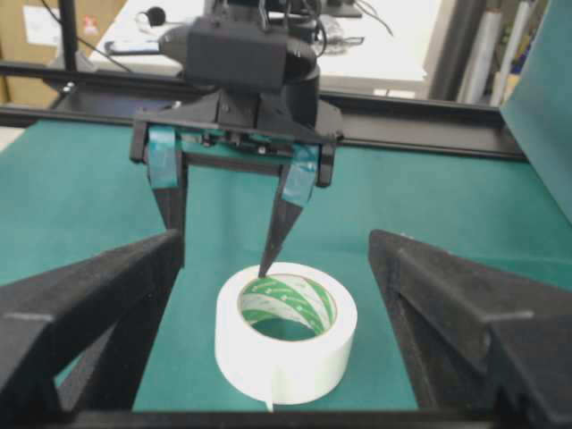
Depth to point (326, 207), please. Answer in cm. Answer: 65.9 cm
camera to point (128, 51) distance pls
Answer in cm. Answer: 113.7 cm
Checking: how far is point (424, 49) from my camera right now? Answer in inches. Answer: 97.7 in
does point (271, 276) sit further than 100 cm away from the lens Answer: no
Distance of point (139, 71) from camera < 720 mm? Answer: no
